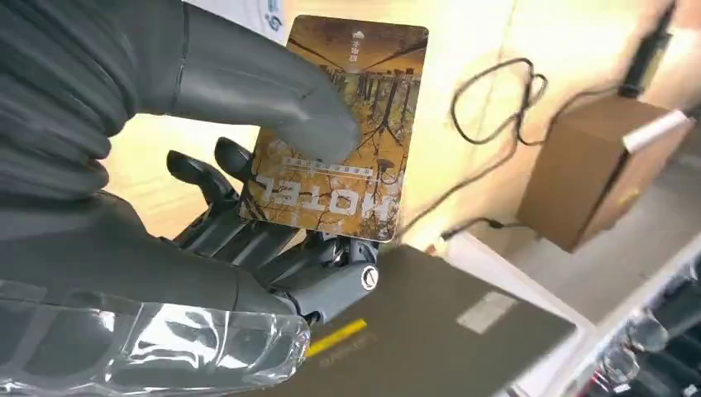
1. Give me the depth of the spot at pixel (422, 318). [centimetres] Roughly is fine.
41 cm
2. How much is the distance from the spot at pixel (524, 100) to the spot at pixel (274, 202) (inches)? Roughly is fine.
21 in
